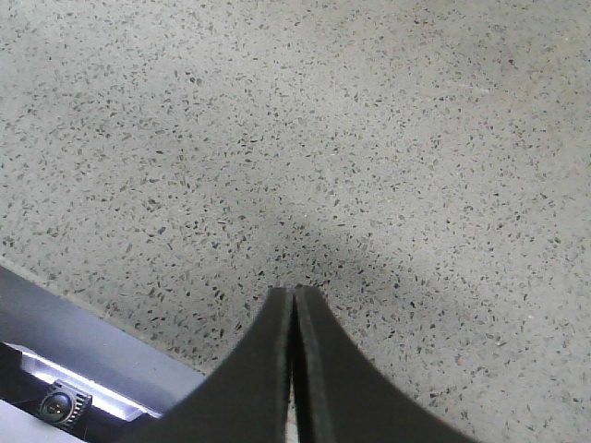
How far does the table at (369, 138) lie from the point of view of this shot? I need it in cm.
23.4
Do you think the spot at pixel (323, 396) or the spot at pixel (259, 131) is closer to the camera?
spot at pixel (323, 396)
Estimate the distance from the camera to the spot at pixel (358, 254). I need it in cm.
21.0
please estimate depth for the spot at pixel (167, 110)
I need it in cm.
22.1
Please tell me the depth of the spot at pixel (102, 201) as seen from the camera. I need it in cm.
20.0
